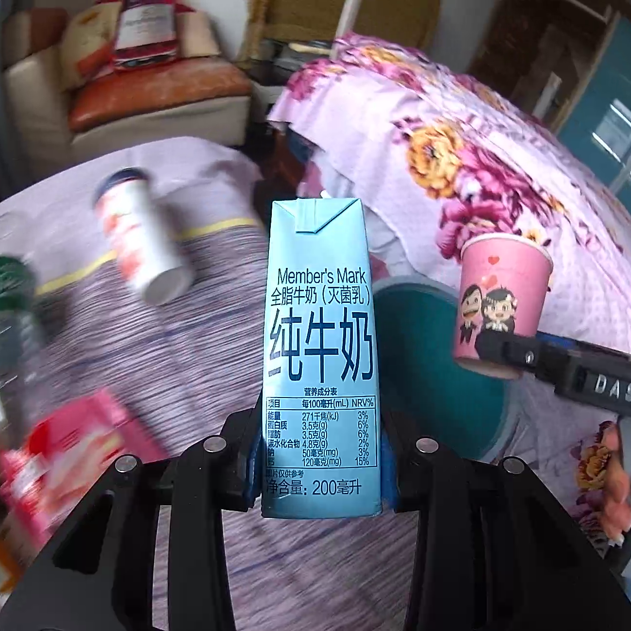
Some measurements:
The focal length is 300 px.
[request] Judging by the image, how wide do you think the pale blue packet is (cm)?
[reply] Roughly 3.5 cm
